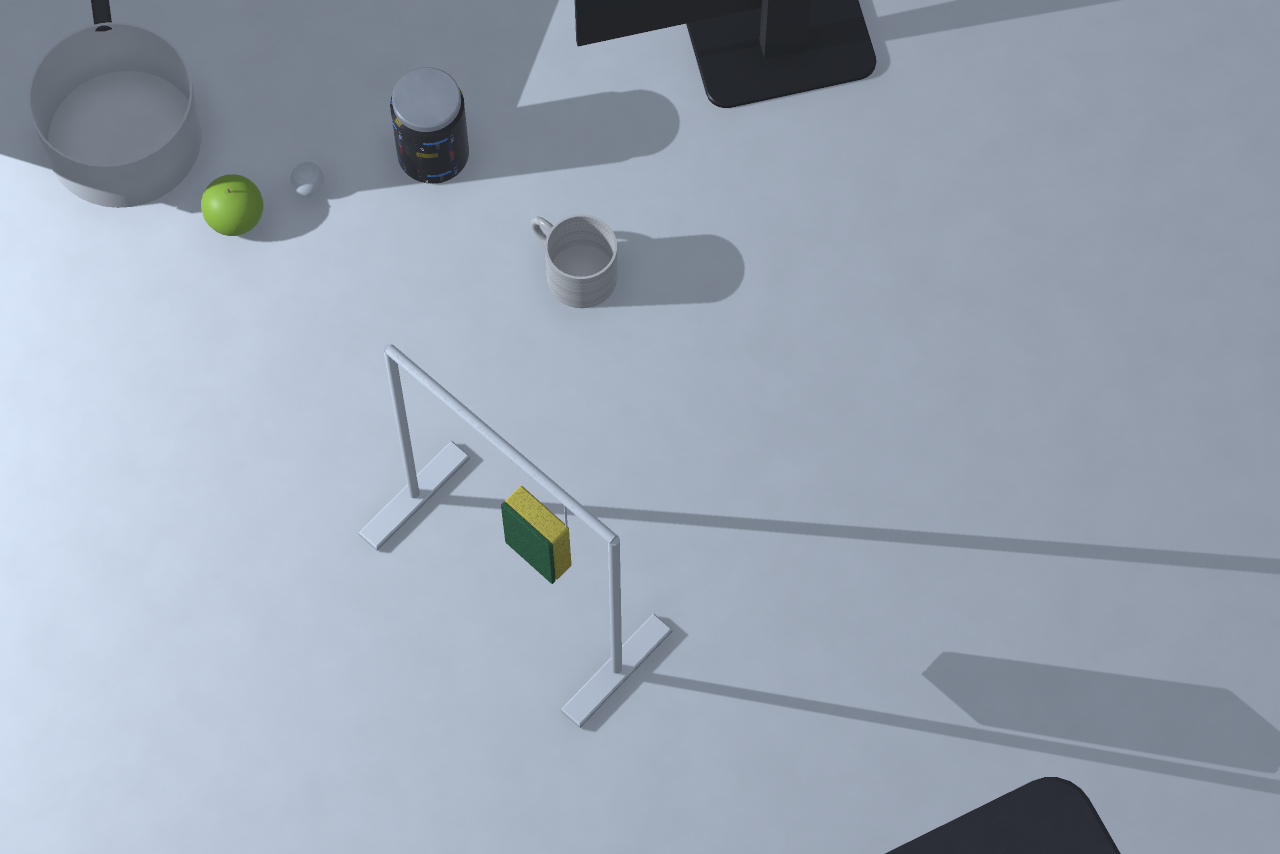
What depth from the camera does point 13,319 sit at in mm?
3997

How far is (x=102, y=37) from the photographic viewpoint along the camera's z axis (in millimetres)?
4050

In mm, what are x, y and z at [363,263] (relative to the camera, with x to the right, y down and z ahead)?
(-340, -201, 4026)

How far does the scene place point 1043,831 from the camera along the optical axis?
326.9 cm

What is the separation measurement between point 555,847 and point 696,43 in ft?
3.46

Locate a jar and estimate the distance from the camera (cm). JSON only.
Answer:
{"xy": [429, 125], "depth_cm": 393.4}

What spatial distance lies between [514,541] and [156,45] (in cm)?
87.5

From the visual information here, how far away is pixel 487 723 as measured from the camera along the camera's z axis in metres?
3.79

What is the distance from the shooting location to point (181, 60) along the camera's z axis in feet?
13.16

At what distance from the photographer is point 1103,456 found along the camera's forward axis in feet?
12.88

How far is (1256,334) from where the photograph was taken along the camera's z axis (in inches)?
156.98

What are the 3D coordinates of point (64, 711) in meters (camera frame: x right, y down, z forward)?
(-0.667, 0.330, 3.801)

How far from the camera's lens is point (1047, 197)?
4060 millimetres

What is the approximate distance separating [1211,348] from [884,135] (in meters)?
0.49

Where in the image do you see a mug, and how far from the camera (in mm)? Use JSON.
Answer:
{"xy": [579, 259], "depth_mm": 4023}

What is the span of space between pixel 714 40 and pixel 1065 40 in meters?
0.44

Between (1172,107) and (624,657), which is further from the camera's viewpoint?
(1172,107)
